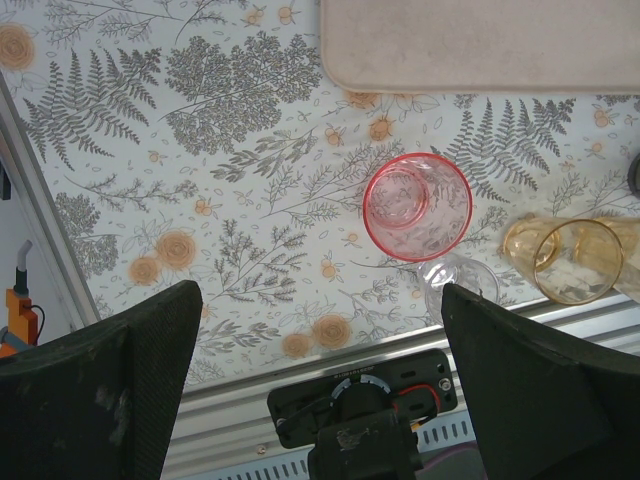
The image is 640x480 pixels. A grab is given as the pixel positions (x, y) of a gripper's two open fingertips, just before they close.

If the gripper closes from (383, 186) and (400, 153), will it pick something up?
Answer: No

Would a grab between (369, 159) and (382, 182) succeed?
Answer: Yes

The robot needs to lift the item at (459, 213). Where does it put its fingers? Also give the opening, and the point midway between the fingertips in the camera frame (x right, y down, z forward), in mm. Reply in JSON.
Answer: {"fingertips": [[423, 179], [440, 146]], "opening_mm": 30, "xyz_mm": [95, -63, 319]}

